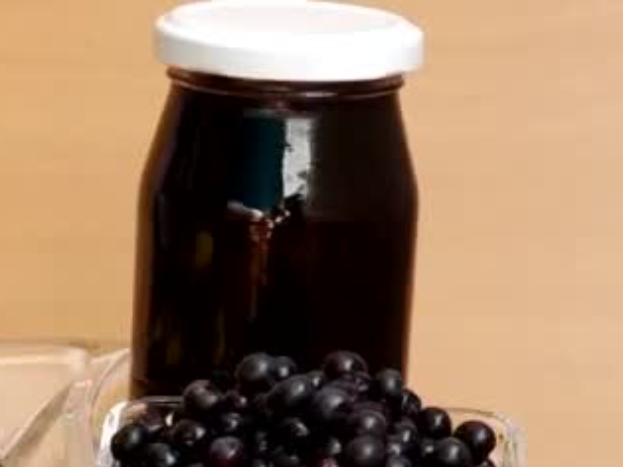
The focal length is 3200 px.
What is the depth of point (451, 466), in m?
0.75
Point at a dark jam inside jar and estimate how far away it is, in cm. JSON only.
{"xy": [271, 228], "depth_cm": 82.5}
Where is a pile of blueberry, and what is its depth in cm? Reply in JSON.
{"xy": [309, 446], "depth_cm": 74.6}
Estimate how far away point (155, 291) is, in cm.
85.4
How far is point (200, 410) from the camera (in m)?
0.76
